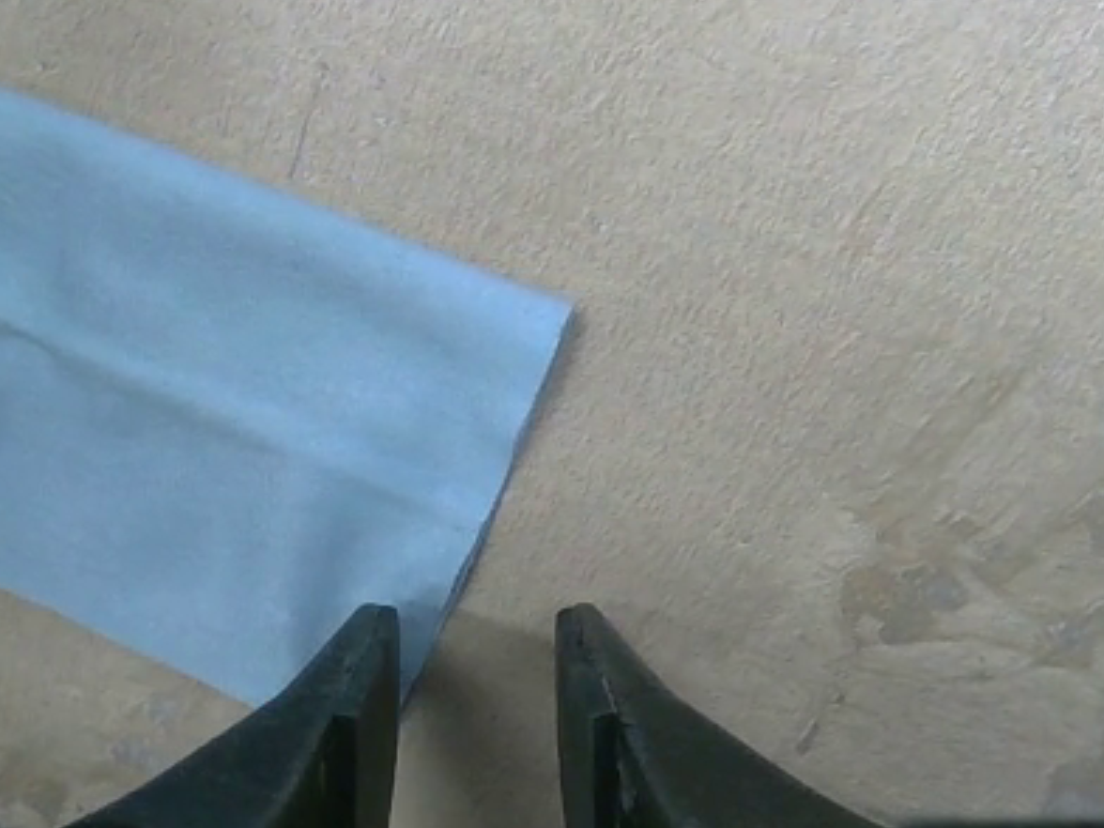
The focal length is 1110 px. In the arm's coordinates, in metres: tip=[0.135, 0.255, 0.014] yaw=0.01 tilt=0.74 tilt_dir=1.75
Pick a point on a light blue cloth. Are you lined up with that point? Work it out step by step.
Light blue cloth: at (139, 387)
Spot straight below the gripper: (483, 621)
Gap right in the picture ≈ -0.048 m
Gap up in the picture ≈ 0.032 m
Picture right, in the arm's axes = (cos(yaw), sin(yaw)) = (cos(0.01), sin(0.01)) = (1.000, 0.010)
Picture up, in the arm's axes = (-sin(yaw), cos(yaw)) = (-0.010, 1.000)
Move = gap right · picture right + gap up · picture up = -0.048 · (1.000, 0.010) + 0.032 · (-0.010, 1.000) = (-0.048, 0.032) m
Goal = tip + move = (0.135, 0.255) + (-0.048, 0.032) = (0.087, 0.287) m
Distance to move = √((-0.048)² + 0.032²) = 0.058 m
Lined up (within 0.02 m)? 0.058 ≥ 0.02, so no
